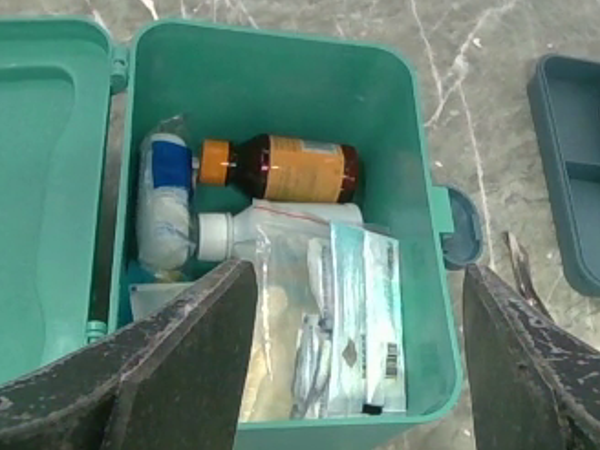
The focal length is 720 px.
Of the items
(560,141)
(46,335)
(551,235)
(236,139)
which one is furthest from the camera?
(560,141)

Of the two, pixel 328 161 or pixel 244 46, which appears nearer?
pixel 244 46

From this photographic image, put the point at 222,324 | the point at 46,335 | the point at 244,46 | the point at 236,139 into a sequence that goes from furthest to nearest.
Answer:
the point at 236,139 → the point at 244,46 → the point at 46,335 → the point at 222,324

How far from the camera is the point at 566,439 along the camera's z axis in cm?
6.6

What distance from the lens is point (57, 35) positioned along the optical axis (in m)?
0.39

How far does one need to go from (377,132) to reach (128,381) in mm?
378

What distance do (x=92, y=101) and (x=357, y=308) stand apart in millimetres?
170

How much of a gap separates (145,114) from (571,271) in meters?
0.32

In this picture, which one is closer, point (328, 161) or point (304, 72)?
point (304, 72)

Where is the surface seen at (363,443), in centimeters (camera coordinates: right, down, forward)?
(3.3, 11.3, 37.4)

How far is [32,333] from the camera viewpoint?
0.33 metres

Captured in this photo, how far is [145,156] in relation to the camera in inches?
17.35

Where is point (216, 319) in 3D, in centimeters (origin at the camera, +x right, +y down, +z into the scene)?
(-1.3, 1.5, 11.8)

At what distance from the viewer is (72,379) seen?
0.09 meters

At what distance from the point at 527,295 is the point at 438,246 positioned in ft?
0.57

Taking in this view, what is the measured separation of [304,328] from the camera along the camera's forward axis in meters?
0.38

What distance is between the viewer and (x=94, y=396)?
0.08 metres

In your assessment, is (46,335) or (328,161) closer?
(46,335)

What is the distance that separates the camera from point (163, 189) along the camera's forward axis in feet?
1.40

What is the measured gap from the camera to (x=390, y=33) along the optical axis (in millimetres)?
590

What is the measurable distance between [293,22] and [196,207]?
19.1cm

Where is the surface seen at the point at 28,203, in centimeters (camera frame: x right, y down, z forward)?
(-13.0, -1.1, 36.2)

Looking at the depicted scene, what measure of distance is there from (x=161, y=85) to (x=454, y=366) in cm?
23.3
